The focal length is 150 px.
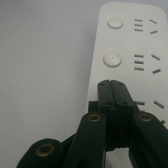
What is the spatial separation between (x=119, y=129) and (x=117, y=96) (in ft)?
0.06

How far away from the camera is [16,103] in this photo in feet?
0.48

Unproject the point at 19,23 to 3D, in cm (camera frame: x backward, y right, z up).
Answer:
(-19.1, -7.8, 7.4)

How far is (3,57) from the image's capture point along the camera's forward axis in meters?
0.17

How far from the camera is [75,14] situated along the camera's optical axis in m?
0.20

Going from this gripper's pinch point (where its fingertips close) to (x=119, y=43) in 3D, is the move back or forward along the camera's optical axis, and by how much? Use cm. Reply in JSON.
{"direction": "forward", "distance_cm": 2.1}

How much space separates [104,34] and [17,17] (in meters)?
0.12

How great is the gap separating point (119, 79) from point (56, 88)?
6.4 centimetres

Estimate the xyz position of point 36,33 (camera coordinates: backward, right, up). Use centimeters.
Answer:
(-18.3, -5.6, 6.0)

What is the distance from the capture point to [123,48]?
13.1cm

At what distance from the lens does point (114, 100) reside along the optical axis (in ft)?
0.25

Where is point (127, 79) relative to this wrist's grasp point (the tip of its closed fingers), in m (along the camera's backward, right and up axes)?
(-0.005, 0.018, 0.010)

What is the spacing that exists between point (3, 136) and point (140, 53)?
136 millimetres

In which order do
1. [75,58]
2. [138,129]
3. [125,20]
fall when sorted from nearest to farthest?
[138,129] → [125,20] → [75,58]

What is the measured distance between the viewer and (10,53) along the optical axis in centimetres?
17.1

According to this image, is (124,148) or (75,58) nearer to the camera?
(124,148)

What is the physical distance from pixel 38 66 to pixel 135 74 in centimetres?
9.9

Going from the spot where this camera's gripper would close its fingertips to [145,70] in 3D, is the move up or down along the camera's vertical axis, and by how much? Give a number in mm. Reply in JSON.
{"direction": "up", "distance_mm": 17}

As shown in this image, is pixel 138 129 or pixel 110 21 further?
pixel 110 21

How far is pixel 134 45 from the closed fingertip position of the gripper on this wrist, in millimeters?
53

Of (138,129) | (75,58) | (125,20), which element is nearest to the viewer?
(138,129)

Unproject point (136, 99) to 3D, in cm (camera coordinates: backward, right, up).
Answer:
(-10.9, 3.8, -1.2)

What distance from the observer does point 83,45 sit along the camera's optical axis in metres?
0.17

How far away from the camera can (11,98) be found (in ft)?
0.48

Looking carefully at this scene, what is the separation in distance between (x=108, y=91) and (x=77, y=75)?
2.99 inches

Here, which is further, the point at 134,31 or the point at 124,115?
the point at 134,31

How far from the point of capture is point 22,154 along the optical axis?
0.414ft
